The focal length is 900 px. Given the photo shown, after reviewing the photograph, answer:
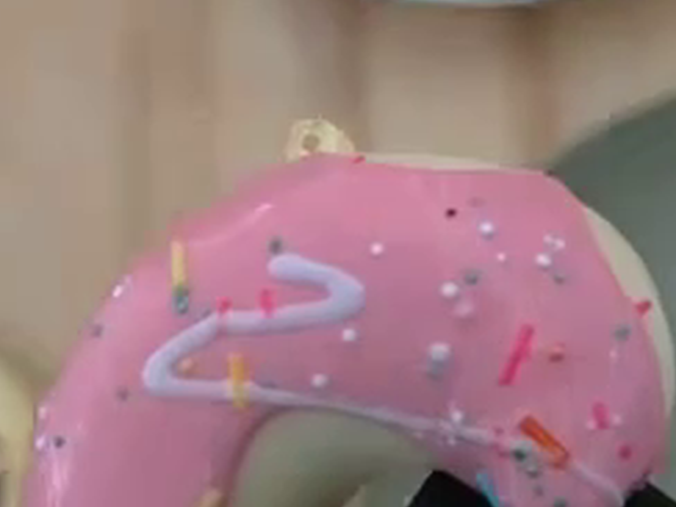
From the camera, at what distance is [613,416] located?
7.8 centimetres

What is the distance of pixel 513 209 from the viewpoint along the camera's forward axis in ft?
0.29

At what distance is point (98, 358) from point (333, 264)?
26mm

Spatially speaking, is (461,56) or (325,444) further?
(461,56)

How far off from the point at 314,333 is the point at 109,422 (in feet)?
0.07

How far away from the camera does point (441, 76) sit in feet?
0.77

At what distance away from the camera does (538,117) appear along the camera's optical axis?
0.22 m

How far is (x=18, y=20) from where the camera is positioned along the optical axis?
0.30 meters

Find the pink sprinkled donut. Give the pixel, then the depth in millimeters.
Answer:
[350, 408], 85 millimeters

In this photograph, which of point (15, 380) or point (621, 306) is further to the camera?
point (15, 380)

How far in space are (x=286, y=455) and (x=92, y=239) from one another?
0.19 meters

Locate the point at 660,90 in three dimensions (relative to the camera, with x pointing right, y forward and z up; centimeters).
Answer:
(7.8, 21.3, 4.0)

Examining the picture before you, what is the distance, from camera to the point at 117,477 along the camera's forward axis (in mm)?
90

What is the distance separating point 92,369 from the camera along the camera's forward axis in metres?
0.09

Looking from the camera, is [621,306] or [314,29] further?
[314,29]

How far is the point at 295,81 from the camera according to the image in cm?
25.3

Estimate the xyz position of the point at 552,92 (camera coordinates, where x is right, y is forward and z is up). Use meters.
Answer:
(0.054, 0.223, 0.040)

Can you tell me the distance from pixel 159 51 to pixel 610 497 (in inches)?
8.88
